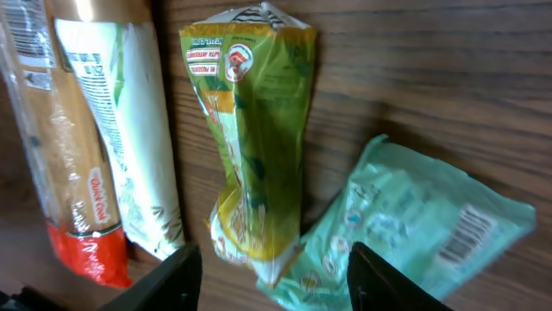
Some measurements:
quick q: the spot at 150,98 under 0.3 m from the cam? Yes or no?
Yes

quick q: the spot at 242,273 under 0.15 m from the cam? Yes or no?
No

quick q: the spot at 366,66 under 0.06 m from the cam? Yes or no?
No

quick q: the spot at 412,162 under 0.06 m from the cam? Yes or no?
No

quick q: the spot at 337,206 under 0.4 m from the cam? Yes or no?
Yes

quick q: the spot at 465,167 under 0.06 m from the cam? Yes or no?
No

